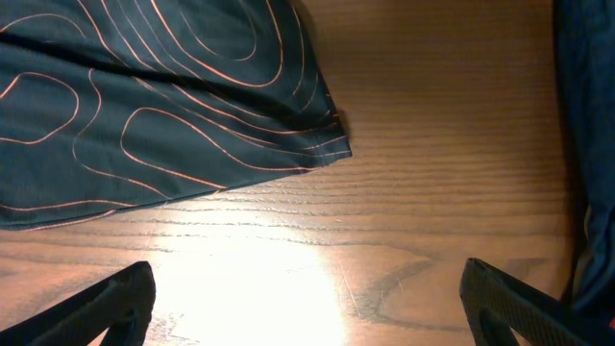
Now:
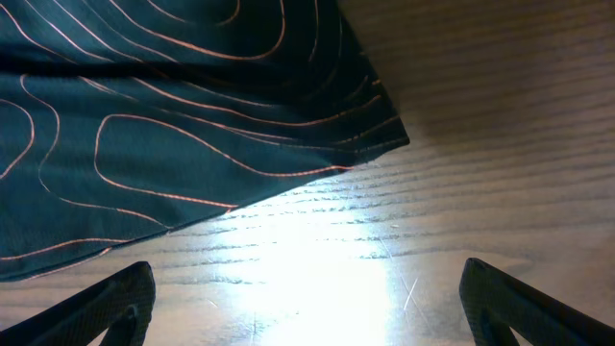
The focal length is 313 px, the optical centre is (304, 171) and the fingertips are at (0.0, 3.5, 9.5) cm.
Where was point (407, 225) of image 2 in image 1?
[347, 221]
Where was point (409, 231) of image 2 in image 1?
[348, 225]
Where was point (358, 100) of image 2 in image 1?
[322, 123]
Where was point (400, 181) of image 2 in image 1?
[344, 186]
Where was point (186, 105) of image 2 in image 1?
[204, 108]
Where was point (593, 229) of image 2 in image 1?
[471, 238]
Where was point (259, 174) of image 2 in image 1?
[246, 166]
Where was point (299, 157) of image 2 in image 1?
[276, 157]
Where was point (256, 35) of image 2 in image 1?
[260, 71]
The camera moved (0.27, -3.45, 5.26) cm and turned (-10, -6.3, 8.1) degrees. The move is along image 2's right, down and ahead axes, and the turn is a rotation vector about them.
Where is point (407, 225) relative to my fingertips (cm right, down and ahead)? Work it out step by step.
In image 1: (347, 221)
Lens distortion: small
Corrected for the turn = (347, 221) rotated by (10, 6.3, -8.1) degrees = (385, 158)
Disparity in y = 158 − 225 = -67 px
Pixels from centre = 158 − 171 = -13 px
Depth = (focal length × move down − pixels from centre × move ahead) ÷ disparity = (313 × (-3.45) − (-13) × 5.26) ÷ (-67) = (-1079.85 − (-68.38)) ÷ (-67) = -1011.47 ÷ (-67) = 15.1 cm
Right of the camera = (x − centre x) × depth ÷ focal length = (407 − 304) × 15.1 ÷ 313 = 5.0 cm
Down from the camera = (y − centre y) × depth ÷ focal length = (225 − 171) × 15.1 ÷ 313 = 2.6 cm
Offset = (right, down, depth) − fingertips = (5.0, 2.6, 15.1) − (0.0, 3.5, 9.5) = (5.0, -0.9, 5.6) cm
Between the fingers? no
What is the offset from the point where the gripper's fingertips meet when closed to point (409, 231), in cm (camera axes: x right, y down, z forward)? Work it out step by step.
In image 1: (348, 225)
Lens distortion: small
Corrected for the turn = (348, 225) rotated by (10, 6.3, -8.1) degrees = (386, 161)
Disparity in y = 161 − 231 = -70 px
Pixels from centre = 161 − 171 = -10 px
Depth = (focal length × move down − pixels from centre × move ahead) ÷ disparity = (313 × (-3.45) − (-10) × 5.26) ÷ (-70) = (-1079.85 − (-52.6)) ÷ (-70) = -1027.25 ÷ (-70) = 14.7 cm
Right of the camera = (x − centre x) × depth ÷ focal length = (409 − 304) × 14.7 ÷ 313 = 4.9 cm
Down from the camera = (y − centre y) × depth ÷ focal length = (231 − 171) × 14.7 ÷ 313 = 2.8 cm
Offset = (right, down, depth) − fingertips = (4.9, 2.8, 14.7) − (0.0, 3.5, 9.5) = (4.9, -0.7, 5.2) cm
Between the fingers? no
